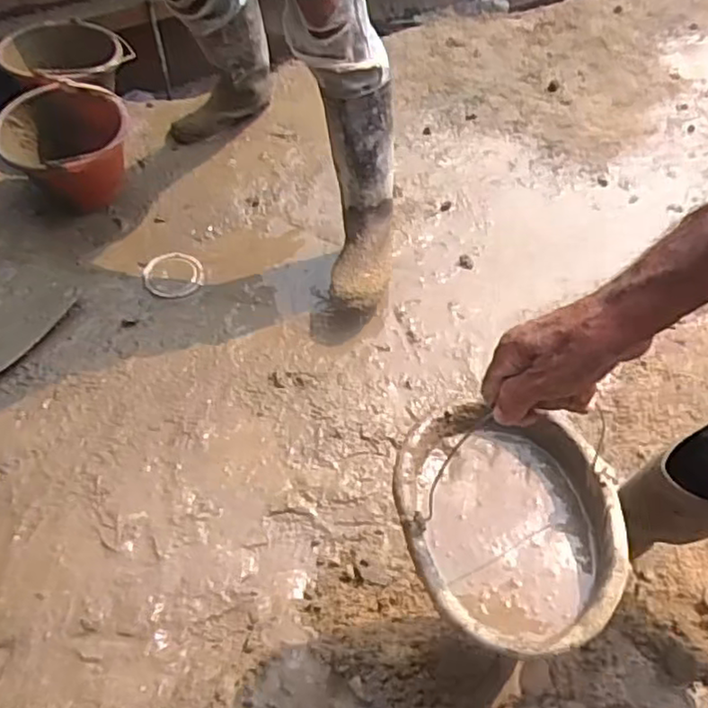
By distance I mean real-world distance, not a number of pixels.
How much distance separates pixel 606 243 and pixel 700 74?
2.599ft

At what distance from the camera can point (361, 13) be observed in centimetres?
98.5

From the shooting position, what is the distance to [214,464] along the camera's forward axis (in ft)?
3.45

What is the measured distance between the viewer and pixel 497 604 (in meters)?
0.60

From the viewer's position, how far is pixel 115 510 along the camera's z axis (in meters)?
1.00

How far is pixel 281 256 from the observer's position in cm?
133.5

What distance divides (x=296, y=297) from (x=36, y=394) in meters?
0.48

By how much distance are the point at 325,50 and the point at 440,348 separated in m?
0.53

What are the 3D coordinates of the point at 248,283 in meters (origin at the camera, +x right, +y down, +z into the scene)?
(-0.203, -0.136, 1.285)

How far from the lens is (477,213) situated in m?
1.43

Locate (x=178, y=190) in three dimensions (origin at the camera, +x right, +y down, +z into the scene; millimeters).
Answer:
(-371, -346, 1408)

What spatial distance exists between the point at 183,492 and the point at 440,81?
1.21 meters

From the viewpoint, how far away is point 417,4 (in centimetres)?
195.7

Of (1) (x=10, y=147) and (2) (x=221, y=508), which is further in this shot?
(1) (x=10, y=147)

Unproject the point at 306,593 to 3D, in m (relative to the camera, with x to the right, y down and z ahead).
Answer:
(-0.066, 0.334, 0.937)

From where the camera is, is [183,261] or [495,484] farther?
[183,261]

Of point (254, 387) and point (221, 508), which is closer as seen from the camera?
point (221, 508)

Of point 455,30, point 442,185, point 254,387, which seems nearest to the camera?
point 254,387

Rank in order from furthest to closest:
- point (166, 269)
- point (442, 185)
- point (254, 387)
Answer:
point (442, 185), point (166, 269), point (254, 387)

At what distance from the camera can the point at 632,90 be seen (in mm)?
1728

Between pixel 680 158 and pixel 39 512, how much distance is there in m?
1.51

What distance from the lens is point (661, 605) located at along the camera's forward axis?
831 millimetres

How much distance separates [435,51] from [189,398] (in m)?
1.18
